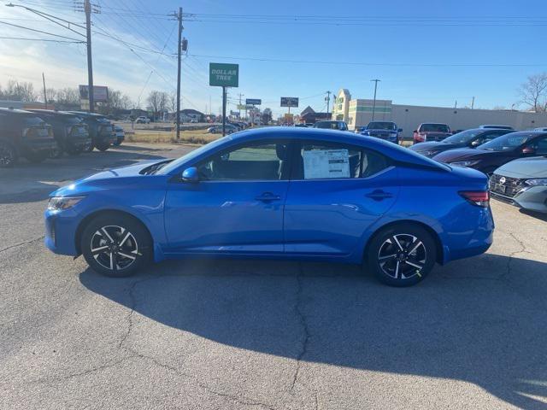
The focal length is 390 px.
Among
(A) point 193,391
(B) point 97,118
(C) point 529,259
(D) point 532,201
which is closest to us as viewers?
(A) point 193,391

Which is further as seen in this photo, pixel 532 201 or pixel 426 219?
pixel 532 201

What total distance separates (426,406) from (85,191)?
3610 mm

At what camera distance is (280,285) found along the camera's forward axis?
13.4 ft

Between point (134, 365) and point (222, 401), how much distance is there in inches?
29.8

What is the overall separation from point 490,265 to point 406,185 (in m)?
1.94

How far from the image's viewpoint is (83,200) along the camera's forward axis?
13.1 ft

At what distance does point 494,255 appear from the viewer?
17.2 ft

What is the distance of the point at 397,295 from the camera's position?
12.9ft

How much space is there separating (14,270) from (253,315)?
2847 mm

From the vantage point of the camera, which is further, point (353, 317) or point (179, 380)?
point (353, 317)

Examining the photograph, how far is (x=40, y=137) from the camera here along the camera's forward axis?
40.5ft

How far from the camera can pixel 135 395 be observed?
8.11 feet

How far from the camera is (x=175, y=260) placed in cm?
458

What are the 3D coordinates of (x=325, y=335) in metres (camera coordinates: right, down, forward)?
(0.43, 1.08, 3.21)

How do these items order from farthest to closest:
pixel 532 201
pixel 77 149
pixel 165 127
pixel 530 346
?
1. pixel 165 127
2. pixel 77 149
3. pixel 532 201
4. pixel 530 346

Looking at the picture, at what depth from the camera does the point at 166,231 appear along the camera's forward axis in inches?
156

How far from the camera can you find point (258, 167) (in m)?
4.26

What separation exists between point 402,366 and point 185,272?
2.51 metres

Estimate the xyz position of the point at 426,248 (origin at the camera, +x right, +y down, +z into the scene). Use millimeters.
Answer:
(1588, 449, 4020)

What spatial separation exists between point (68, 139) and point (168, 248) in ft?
43.4

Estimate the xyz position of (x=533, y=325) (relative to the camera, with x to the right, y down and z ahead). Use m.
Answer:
(2.33, 1.08, 3.46)

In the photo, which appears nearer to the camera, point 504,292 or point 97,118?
point 504,292
